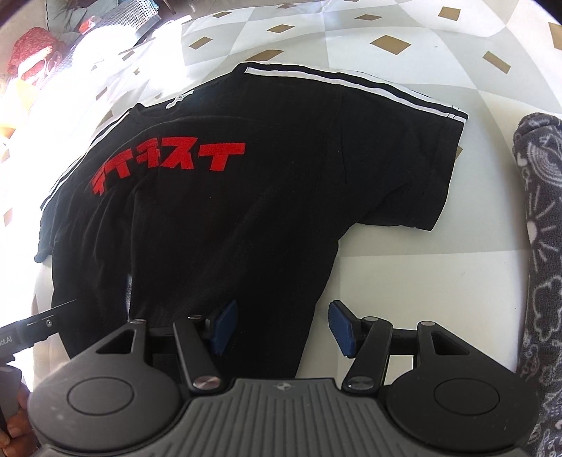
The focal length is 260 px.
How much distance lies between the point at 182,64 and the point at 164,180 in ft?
1.055

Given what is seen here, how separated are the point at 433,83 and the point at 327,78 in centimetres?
11.8

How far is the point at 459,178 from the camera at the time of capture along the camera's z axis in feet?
0.562

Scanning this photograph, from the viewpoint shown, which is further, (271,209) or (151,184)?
(151,184)

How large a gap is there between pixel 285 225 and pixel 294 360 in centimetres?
9.3

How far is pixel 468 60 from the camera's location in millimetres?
211

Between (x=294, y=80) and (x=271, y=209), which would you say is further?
(x=294, y=80)

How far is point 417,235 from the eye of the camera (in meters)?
0.168

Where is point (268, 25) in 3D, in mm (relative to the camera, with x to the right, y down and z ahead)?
(-29, -446, 396)

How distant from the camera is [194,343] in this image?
0.075 m

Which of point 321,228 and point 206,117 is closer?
point 321,228

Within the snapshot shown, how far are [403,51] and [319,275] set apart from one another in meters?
0.295

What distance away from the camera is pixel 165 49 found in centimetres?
44.8

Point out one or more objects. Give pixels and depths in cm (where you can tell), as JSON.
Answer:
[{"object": "full sleeve", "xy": [414, 154], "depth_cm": 18.0}, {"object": "dark patterned fleece", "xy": [540, 245]}]

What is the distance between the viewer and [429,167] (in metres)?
0.173

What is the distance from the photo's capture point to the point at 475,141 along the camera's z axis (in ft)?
0.578

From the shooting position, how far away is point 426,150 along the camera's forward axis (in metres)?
0.179

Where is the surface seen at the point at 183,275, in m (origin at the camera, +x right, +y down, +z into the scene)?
(-0.077, 0.025, 0.194)
